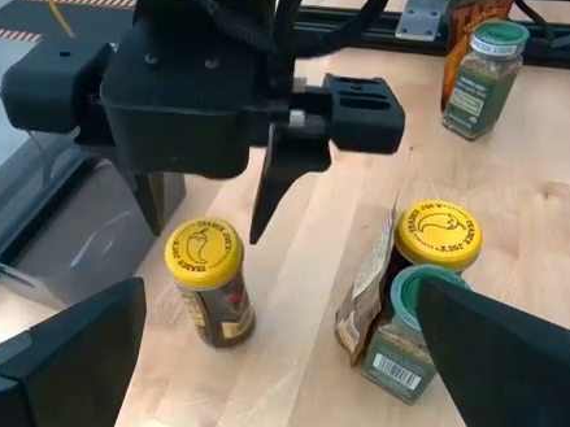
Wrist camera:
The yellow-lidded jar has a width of 2 inches.
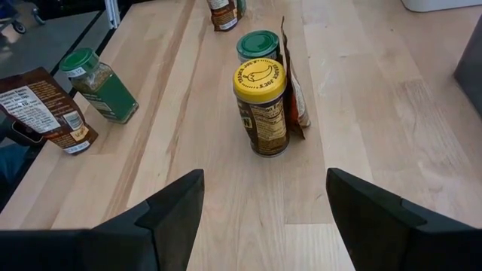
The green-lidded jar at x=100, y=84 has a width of 2 inches.
